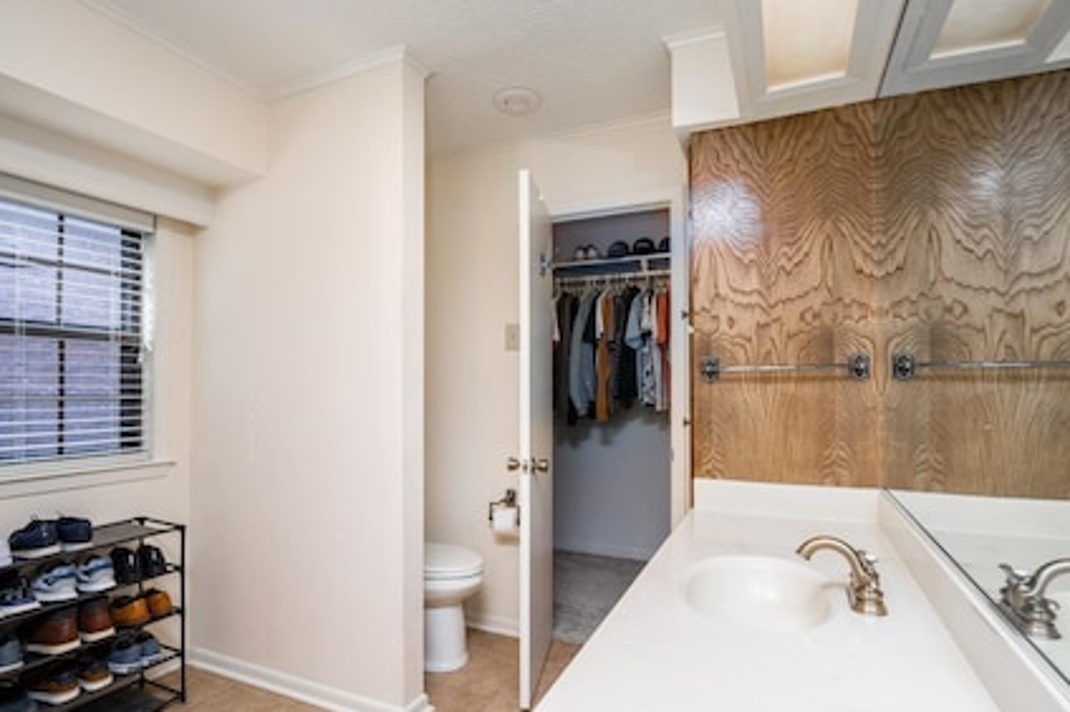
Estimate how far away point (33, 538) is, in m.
1.697
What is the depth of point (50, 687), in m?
1.699
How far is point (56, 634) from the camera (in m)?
1.696
